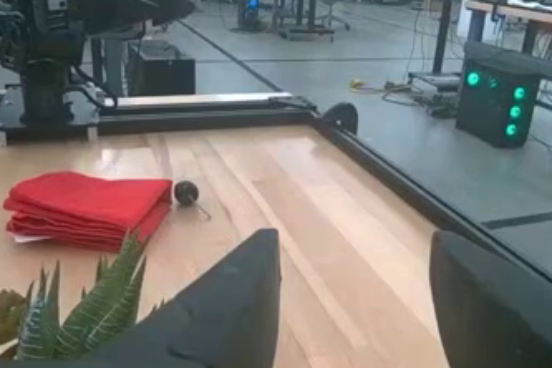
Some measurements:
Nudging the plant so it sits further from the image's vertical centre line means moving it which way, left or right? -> Left.
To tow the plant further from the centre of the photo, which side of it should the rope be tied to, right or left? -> Left.
